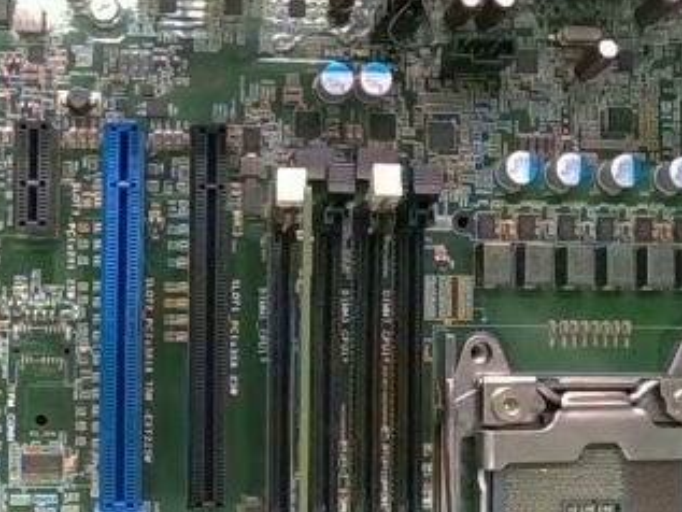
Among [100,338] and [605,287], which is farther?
[605,287]

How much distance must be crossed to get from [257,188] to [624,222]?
9.5 centimetres

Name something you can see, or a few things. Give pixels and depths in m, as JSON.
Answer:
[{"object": "ram stick", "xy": [321, 416], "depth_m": 0.206}]

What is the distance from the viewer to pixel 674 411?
0.217 m

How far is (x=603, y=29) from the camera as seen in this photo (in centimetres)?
22.9

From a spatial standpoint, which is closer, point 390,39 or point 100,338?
point 100,338

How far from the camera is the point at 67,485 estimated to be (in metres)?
0.196

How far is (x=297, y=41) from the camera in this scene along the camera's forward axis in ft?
0.707

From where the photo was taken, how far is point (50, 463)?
196 millimetres

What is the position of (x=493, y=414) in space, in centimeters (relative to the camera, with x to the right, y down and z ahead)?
(3.7, 3.9, 21.0)

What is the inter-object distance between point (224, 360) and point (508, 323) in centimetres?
7.2

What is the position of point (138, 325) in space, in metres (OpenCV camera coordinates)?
(-0.049, 0.017, 0.199)

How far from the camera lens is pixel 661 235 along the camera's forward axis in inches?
8.92

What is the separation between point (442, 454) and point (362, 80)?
9.3 cm

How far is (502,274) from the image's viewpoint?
21.4 centimetres

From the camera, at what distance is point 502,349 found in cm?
21.7
